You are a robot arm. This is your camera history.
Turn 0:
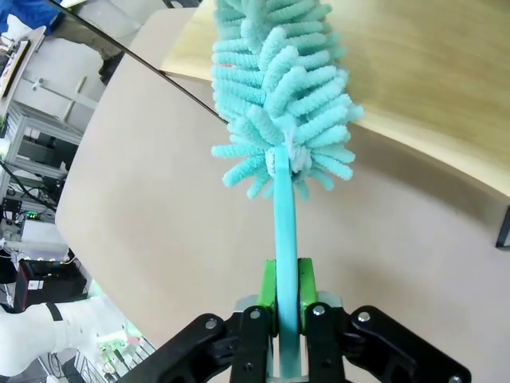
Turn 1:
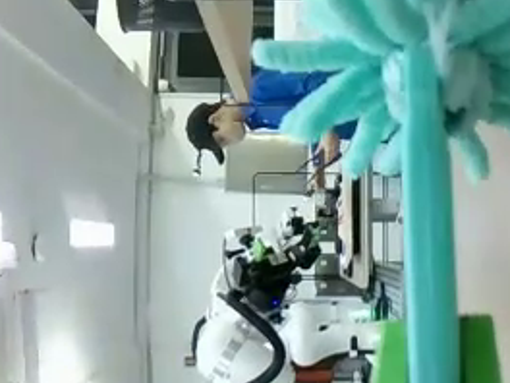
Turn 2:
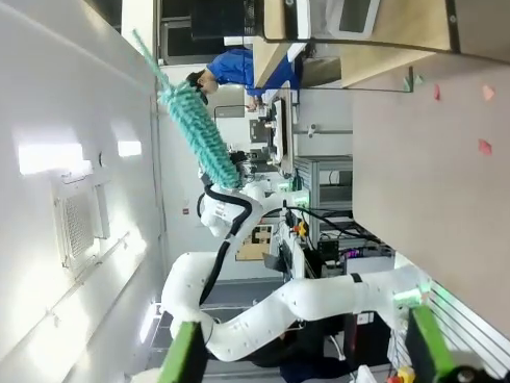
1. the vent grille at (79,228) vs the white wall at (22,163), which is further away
The vent grille is further.
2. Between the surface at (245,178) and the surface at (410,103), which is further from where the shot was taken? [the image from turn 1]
The surface at (245,178), by depth.
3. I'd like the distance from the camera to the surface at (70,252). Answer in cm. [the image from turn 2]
Roughly 273.0 cm.
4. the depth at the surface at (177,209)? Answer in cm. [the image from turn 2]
596.9 cm from the camera.
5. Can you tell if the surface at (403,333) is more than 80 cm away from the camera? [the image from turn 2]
yes
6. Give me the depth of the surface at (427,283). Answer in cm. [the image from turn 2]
Looks like 89.9 cm.
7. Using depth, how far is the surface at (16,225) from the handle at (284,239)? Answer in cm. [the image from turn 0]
201.9 cm or so.
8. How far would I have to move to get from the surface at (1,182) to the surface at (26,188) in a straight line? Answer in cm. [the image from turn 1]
approx 29.8 cm
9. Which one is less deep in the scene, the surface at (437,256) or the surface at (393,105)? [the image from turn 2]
Looks like the surface at (437,256).
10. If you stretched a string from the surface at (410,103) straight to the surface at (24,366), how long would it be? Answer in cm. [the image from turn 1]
Estimated: 371.6 cm.
